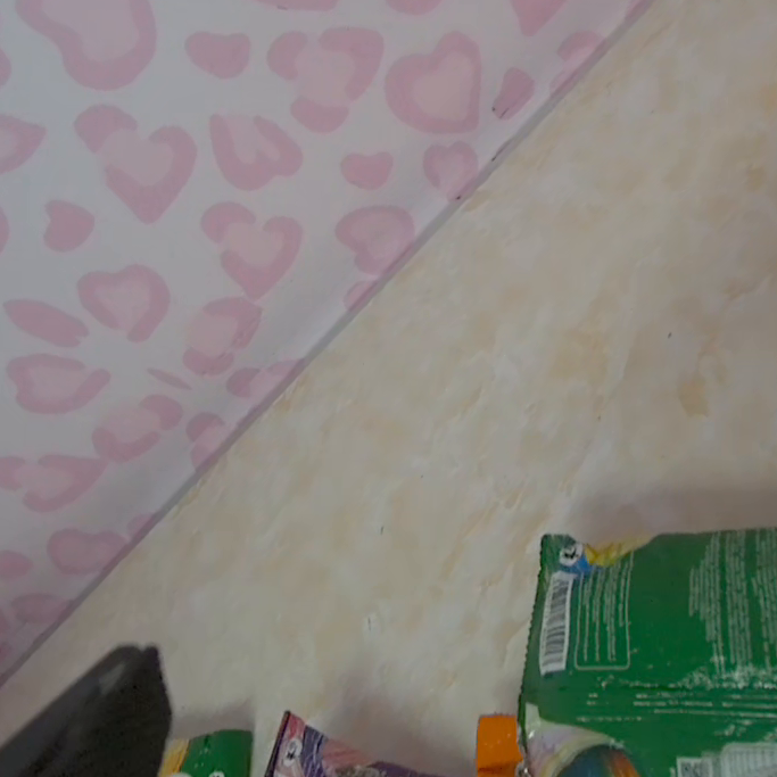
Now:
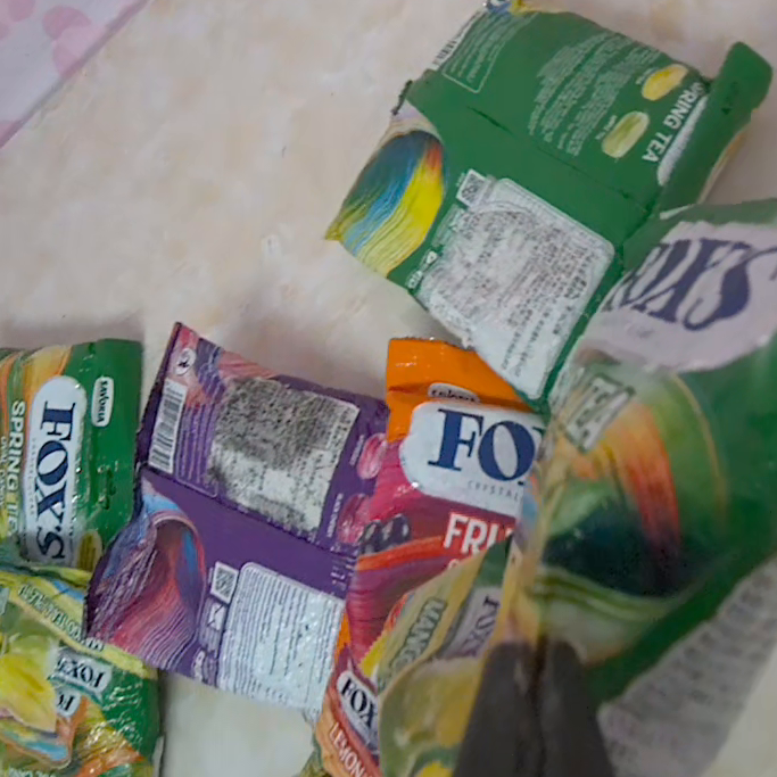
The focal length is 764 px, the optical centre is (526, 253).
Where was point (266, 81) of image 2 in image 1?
[367, 467]
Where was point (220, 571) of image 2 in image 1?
out of view
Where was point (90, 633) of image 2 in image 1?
out of view
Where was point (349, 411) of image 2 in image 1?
out of view
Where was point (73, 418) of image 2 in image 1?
out of view
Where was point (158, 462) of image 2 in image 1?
out of view
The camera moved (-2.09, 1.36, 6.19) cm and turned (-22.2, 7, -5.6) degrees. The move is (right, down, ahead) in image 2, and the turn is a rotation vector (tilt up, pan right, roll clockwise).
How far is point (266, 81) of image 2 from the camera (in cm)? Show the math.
Same point in image 1: (367, 467)
Lens distortion: small, but non-square pixels can throw off triangulation
Depth ≈ 42.1 cm
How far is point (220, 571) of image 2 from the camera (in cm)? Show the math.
Same point in image 1: out of view, so can't triangulate
Depth ≈ 30.8 cm
